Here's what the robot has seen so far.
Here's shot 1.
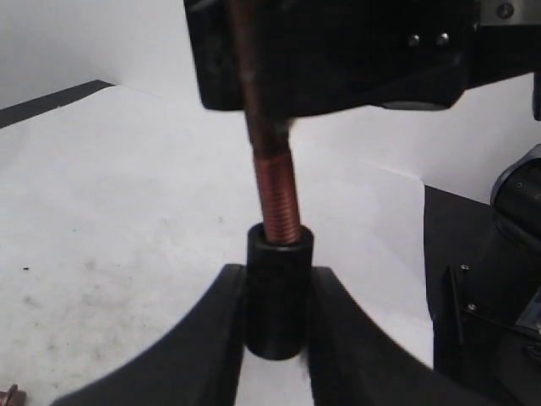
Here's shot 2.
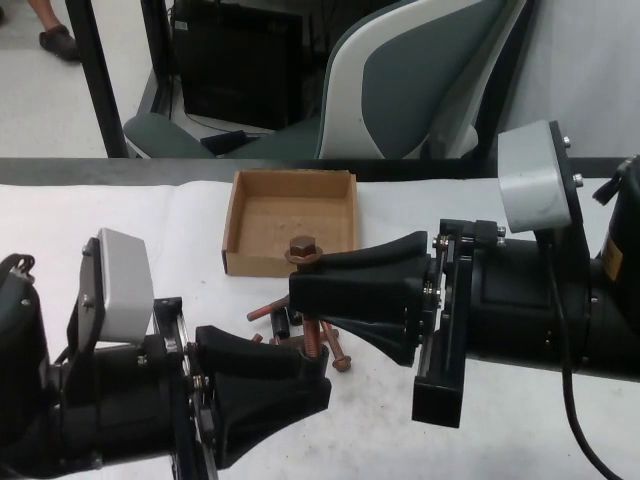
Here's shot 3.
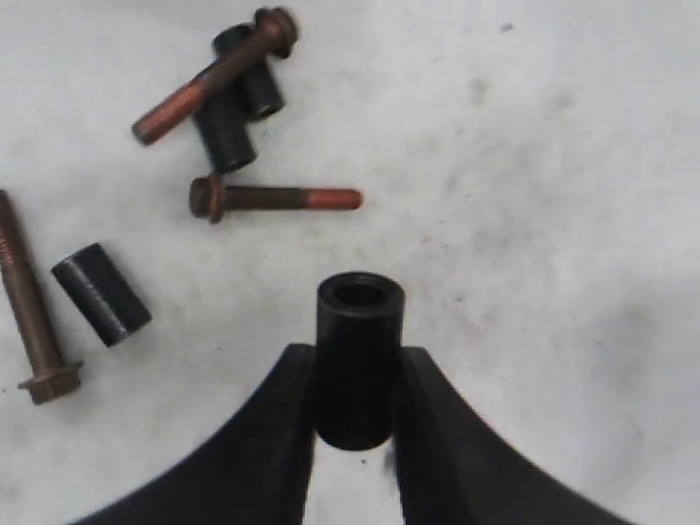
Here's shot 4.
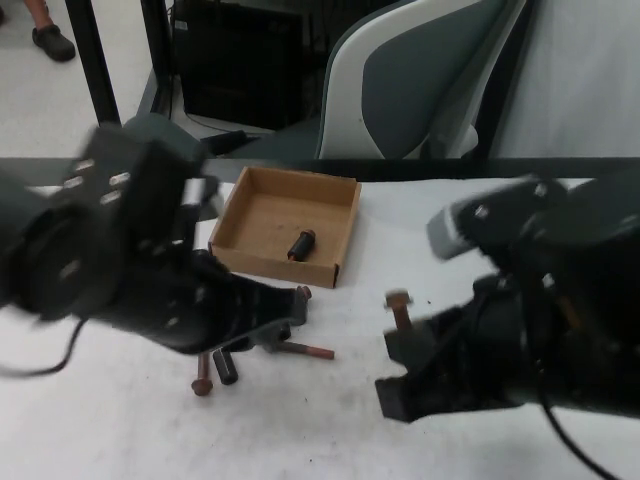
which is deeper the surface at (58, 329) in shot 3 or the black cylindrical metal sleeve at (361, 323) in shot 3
the surface at (58, 329) in shot 3
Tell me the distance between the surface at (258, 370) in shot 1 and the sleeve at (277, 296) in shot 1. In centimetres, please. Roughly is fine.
26cm
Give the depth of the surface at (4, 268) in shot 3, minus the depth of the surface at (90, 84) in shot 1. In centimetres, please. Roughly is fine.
-63cm
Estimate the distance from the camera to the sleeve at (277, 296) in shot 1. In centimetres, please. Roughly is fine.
11cm
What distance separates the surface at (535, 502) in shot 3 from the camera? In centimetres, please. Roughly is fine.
6cm
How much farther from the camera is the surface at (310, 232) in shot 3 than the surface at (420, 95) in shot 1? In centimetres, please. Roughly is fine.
11cm
